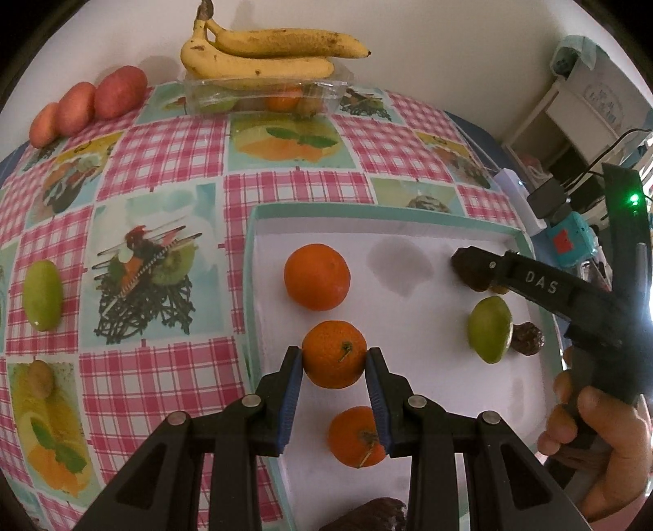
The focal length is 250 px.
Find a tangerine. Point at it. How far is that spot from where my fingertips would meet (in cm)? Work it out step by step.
Where the fingertips would meet: pixel (330, 352), depth ≈ 13.1 cm
Tangerine: pixel (335, 353), depth ≈ 11.2 cm
Forward = object depth − fingertip depth = 11.2 − 13.1 = -1.9 cm
Right of the fingertips ≈ 0.2 cm
Down from the fingertips ≈ -0.4 cm
Straight-line distance = √(forward² + right² + down²) = √((-1.9)² + 0.2² + (-0.4)²) = 2.0 cm
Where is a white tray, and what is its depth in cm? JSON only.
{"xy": [408, 213], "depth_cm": 17.9}
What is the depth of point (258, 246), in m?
0.161
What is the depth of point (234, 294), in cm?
14.8
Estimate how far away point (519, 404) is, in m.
0.175
